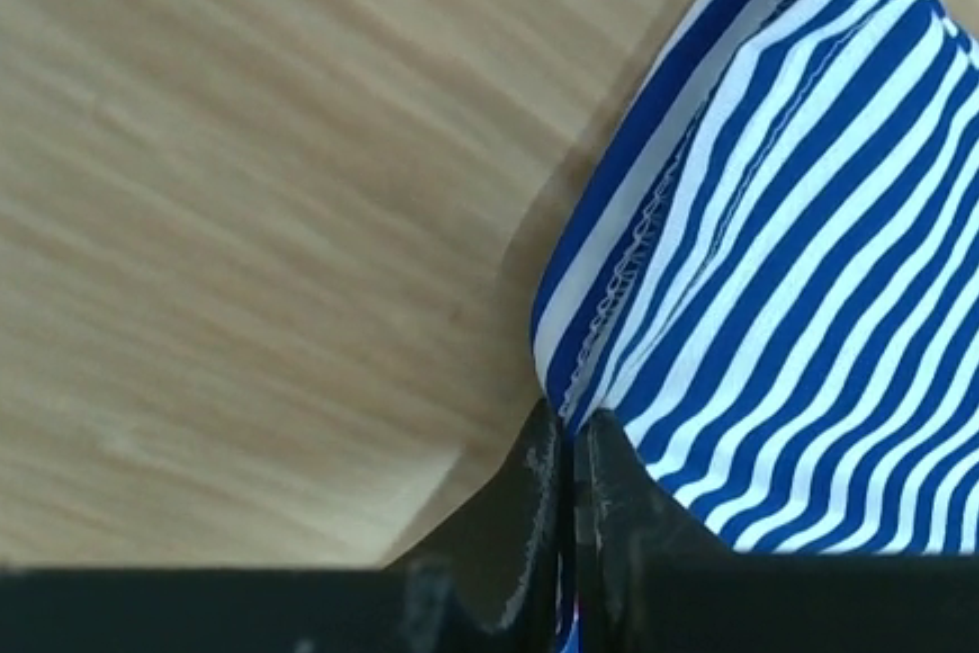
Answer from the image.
My fingers vs the cloth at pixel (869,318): how far apart, left to right? [centimeters] right 5.5 centimeters
How far from the camera would you say the cloth is? [centimeters] approx. 16.4 centimeters
